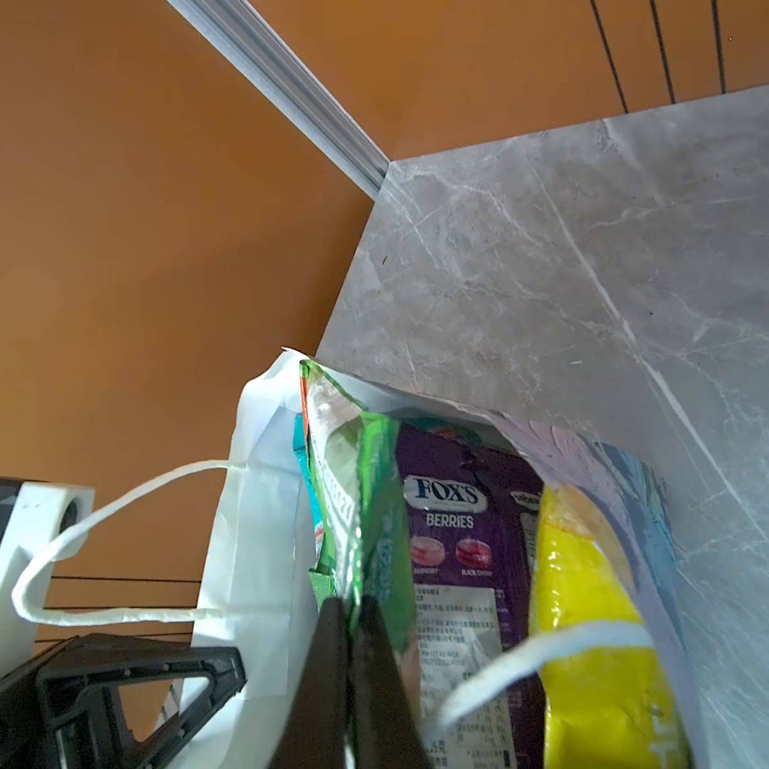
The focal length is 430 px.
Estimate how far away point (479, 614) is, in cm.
17.9
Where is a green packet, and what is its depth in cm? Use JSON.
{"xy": [361, 567], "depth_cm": 8.8}
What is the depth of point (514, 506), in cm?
21.4
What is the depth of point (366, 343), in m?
0.570
